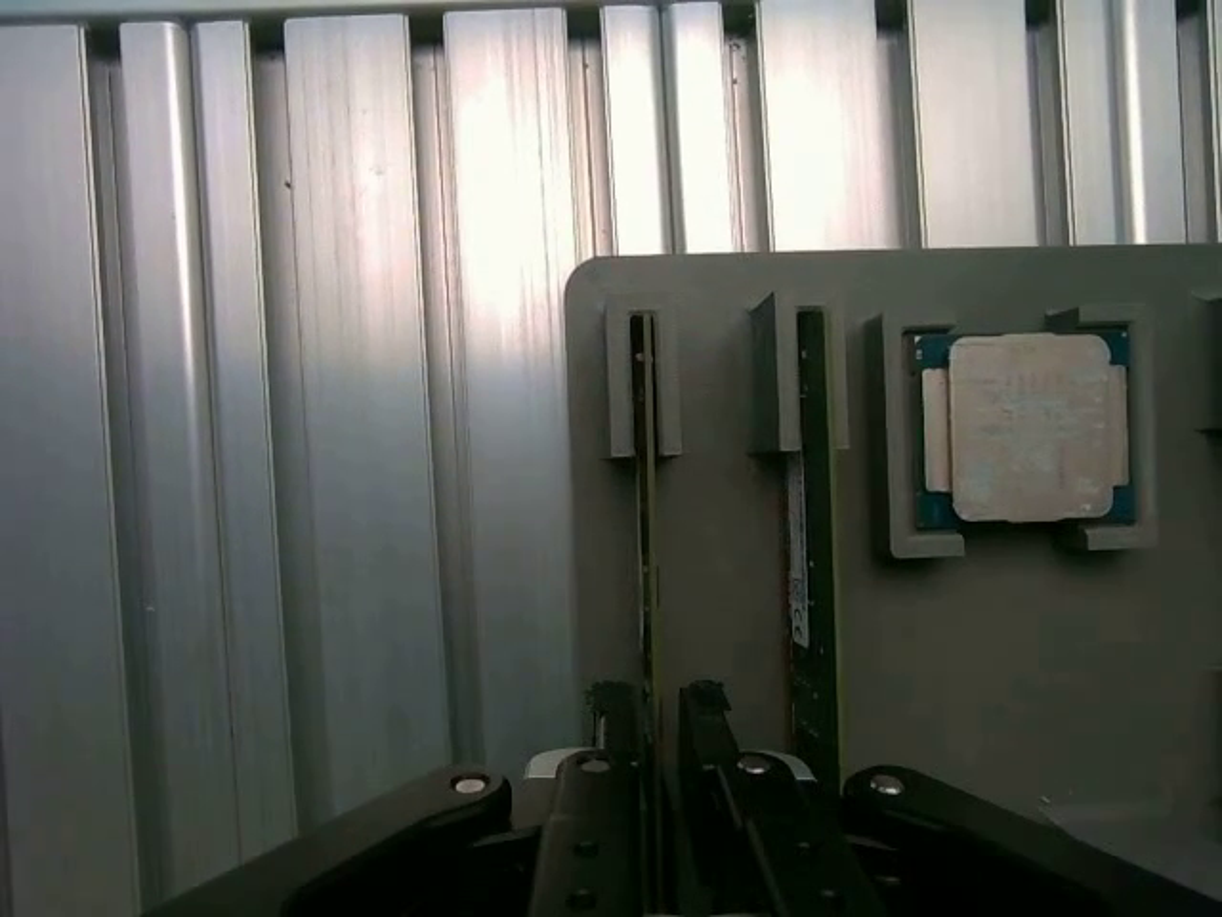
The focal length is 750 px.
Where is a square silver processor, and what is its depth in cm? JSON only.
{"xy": [1037, 405], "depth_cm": 17.2}
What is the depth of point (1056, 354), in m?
0.172
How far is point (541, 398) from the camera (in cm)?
18.8
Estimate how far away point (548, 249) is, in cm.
18.9
